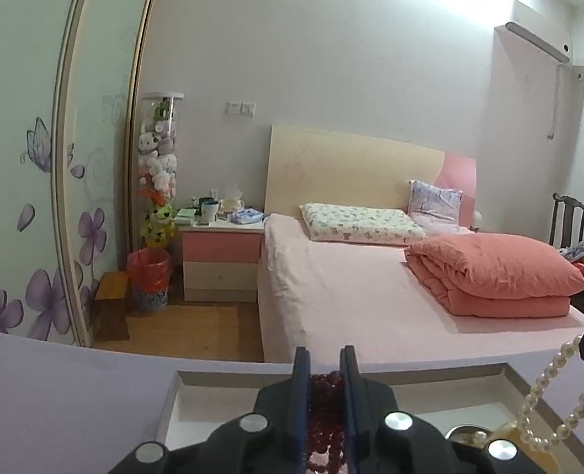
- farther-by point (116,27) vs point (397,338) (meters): 0.40
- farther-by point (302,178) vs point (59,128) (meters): 1.01
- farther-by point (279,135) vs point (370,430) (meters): 1.92
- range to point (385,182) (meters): 2.12
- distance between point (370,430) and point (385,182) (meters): 2.17
